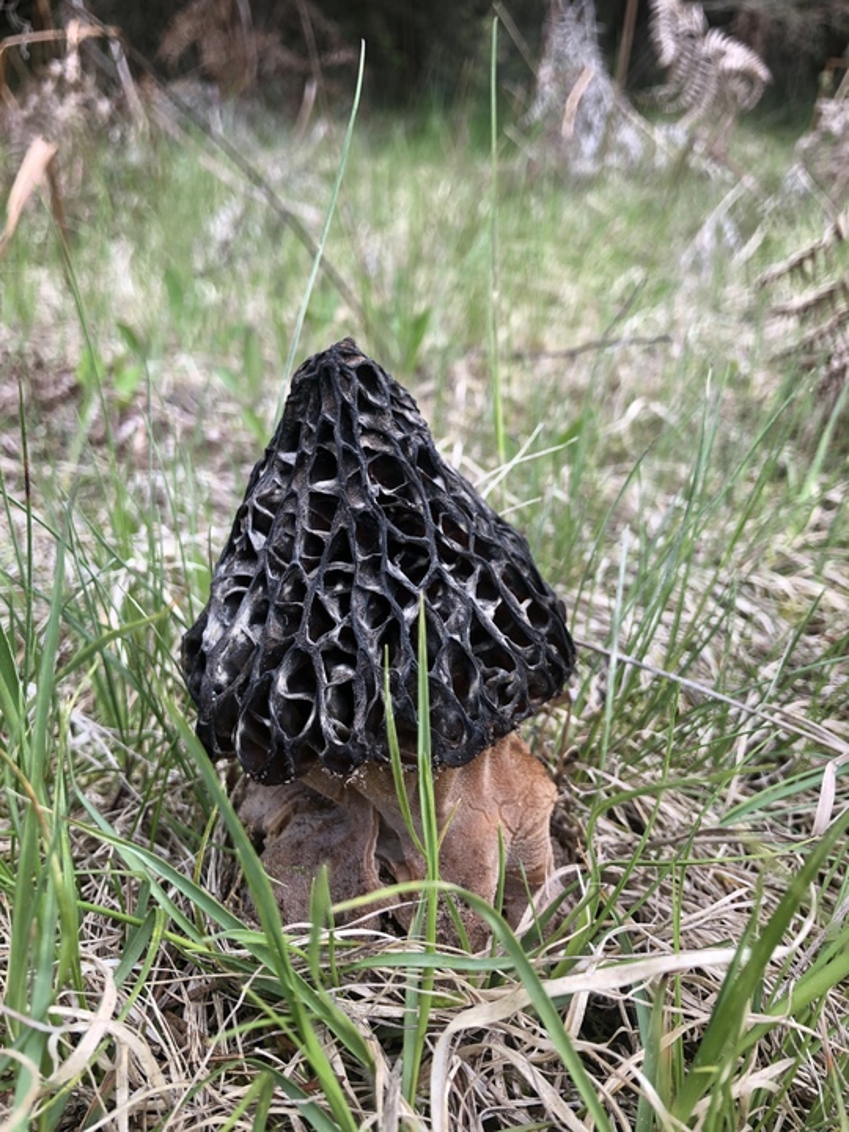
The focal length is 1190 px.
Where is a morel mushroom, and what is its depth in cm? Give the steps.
Position in the image: (338, 631)
Edge pixels: (324, 352), (414, 876)
Size in the image = √((414 − 324)² + (876 − 352)²) = 532 px
Physical size ≈ 10.0 cm
Distance = focal length × physical size ÷ size in the image = 1190 × 10.0 ÷ 532 = 22.4 cm
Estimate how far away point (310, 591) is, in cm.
21.6
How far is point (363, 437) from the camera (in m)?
0.227
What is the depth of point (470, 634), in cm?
22.3
